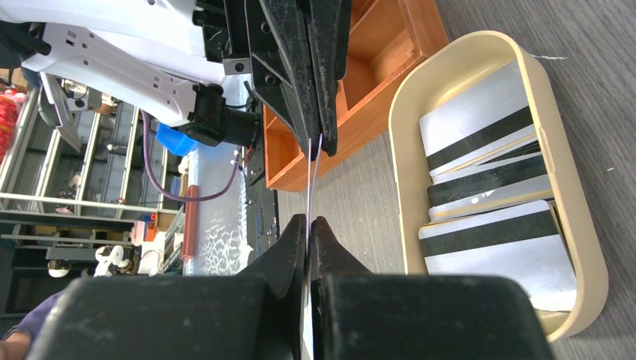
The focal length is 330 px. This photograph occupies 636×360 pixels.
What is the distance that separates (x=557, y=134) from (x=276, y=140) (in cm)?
34.2

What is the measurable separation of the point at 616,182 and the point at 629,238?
0.097 feet

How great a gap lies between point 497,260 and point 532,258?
1.9 centimetres

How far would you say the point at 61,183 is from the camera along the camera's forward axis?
329.0cm

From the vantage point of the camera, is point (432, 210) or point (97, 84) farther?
point (97, 84)

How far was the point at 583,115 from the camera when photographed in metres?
0.187

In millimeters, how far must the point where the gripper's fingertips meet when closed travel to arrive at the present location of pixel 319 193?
257

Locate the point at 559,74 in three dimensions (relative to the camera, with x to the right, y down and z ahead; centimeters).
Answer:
(15.4, -6.9, 20.1)

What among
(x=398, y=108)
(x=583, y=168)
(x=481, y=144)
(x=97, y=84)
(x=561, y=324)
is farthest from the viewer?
(x=97, y=84)

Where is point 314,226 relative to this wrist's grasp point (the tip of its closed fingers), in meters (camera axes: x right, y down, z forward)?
(0.003, -0.002, -0.022)

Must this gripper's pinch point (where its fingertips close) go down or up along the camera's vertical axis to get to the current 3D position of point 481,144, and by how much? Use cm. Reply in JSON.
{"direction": "up", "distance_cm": 4.6}

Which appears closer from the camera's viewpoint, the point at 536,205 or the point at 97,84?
the point at 536,205

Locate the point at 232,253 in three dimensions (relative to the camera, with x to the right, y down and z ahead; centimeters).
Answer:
(-15.7, 13.3, 62.2)

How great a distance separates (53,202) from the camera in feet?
10.635

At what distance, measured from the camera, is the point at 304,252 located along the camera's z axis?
0.333 ft

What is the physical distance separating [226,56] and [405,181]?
152 millimetres

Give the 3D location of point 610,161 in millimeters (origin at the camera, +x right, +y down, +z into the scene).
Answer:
(161, -12, 174)

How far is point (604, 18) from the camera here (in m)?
0.186

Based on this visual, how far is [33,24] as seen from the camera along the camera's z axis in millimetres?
326

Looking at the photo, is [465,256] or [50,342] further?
[465,256]

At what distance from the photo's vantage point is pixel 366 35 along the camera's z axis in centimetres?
32.1

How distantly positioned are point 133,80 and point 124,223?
11.883ft

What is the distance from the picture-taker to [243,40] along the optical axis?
0.202 m

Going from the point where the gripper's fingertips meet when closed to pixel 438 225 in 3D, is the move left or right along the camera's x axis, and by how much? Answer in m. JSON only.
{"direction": "right", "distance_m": 0.087}

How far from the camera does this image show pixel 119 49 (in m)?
0.402

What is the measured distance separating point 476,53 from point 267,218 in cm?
38.5

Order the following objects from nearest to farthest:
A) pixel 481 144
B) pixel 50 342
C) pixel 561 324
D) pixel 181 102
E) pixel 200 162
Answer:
pixel 50 342 → pixel 561 324 → pixel 481 144 → pixel 181 102 → pixel 200 162
